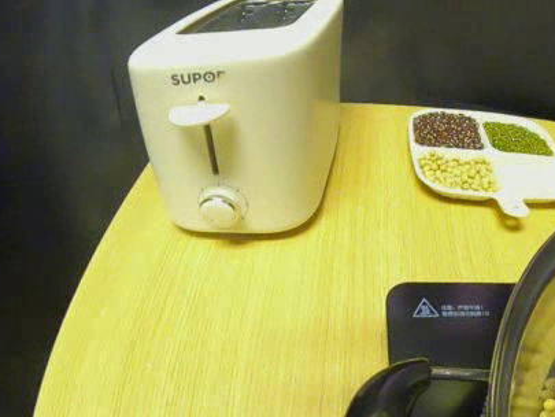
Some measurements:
The camera is separated from the white toaster at [240, 113] by 0.266 metres.
The black induction cooktop at [446, 318] is at a depth of 0.201 metres.
Of the point at [552, 183] and the yellow table at [204, 373], the more remote from the camera is the point at [552, 183].
As for the point at [240, 382] and the point at [365, 183], the farther away is the point at [365, 183].
Compared with the point at [236, 387], the point at [248, 244] is farther from the lens by 0.091 metres.
As the crow flies, the yellow table at [204, 373] to the white toaster at [240, 113] is 0.178 metres.
The z-distance from the camera to the point at [552, 261] is 0.132 metres.
